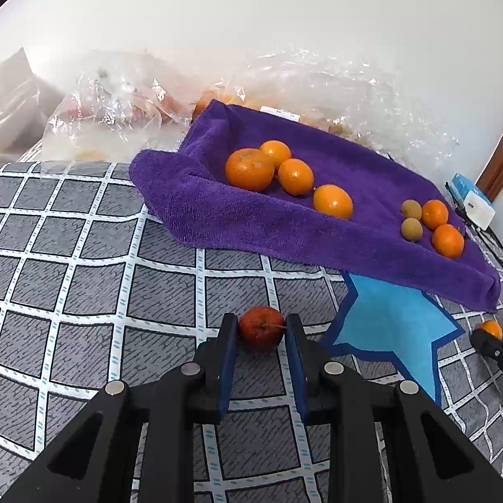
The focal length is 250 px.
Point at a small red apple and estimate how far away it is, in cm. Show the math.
Position in the image: (261, 330)
Opposite edges: (246, 311), (278, 343)
Span in pixels = √((278 - 246)² + (343 - 311)²) = 45 px
Real span ≈ 2.2 cm
Distance from the camera = focal length × real span / span in pixels = 250 × 2.2 / 45 = 12.2 cm
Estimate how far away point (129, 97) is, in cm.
21.2
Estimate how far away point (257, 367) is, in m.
0.119
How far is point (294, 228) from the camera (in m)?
0.156
